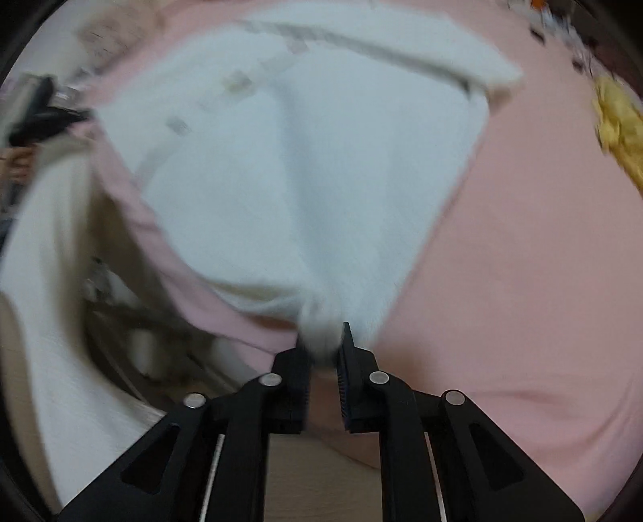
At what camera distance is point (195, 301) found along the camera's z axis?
0.168 m

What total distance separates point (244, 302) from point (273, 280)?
0.025m

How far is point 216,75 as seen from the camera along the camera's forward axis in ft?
0.785

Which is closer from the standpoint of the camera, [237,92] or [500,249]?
[500,249]

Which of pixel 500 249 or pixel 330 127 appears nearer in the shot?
pixel 500 249

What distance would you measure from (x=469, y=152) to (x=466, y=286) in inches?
4.47

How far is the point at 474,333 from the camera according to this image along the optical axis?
13.8 cm

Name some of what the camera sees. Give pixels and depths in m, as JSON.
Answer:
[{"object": "garment", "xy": [302, 160], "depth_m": 0.175}]

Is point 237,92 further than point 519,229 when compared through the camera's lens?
Yes

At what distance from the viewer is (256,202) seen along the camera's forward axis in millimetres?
173

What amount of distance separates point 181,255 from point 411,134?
0.688ft

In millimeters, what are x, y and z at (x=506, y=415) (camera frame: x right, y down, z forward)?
(139, 110, 121)

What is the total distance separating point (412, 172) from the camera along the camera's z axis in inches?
6.43

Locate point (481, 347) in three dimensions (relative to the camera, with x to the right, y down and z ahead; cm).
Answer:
(10.9, 5.3, 13.5)

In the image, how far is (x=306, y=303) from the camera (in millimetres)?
149

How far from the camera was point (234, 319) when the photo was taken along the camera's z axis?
0.159 meters

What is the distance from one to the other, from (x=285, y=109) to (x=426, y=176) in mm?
142

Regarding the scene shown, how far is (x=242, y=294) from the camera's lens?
159mm
